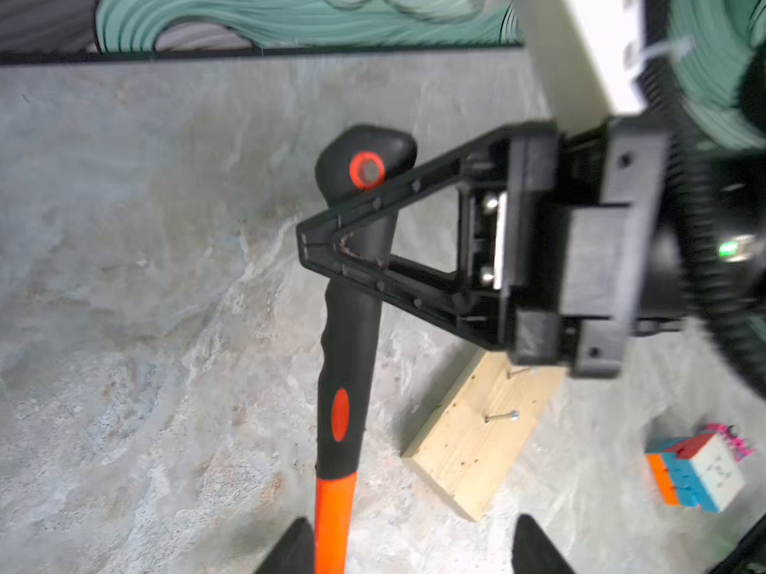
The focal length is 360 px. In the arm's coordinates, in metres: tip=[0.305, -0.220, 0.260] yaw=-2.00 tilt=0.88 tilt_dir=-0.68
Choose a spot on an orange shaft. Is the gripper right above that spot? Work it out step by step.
Orange shaft: pixel (331, 530)
Where the gripper would land: (330, 492)
Gap right in the picture ≈ -0.012 m
Gap up in the picture ≈ -0.010 m
Picture right, in the arm's axes = (cos(yaw), sin(yaw)) = (cos(-2.00), sin(-2.00)) = (-0.416, -0.909)
Picture up, in the arm's axes = (-sin(yaw), cos(yaw)) = (0.909, -0.416)
Move = gap right × picture right + gap up × picture up = -0.012 × (-0.416, -0.909) + (-0.010) × (0.909, -0.416) = (-0.004, 0.015) m
Target = tip + move = (0.305, -0.220) + (-0.004, 0.015) = (0.301, -0.205) m
Distance to move = √((-0.004)² + 0.015²) = 0.016 m
Lined up (within 0.02 m)? 0.016 < 0.02, so yes
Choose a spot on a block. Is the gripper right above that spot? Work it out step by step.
Block: pixel (473, 441)
Where the gripper would land: (330, 492)
Gap right in the picture ≈ 0.118 m
Gap up in the picture ≈ 0.038 m
Picture right, in the arm's axes = (cos(yaw), sin(yaw)) = (cos(-2.00), sin(-2.00)) = (-0.416, -0.909)
Picture up, in the arm's axes = (-sin(yaw), cos(yaw)) = (0.909, -0.416)
Move = gap right × picture right + gap up × picture up = 0.118 × (-0.416, -0.909) + 0.038 × (0.909, -0.416) = (-0.015, -0.123) m
Target = tip + move = (0.305, -0.220) + (-0.015, -0.123) = (0.290, -0.343) m
Distance to move = √((-0.015)² + (-0.123)²) = 0.124 m
Lined up (within 0.02 m)? 0.124 ≥ 0.02, so no
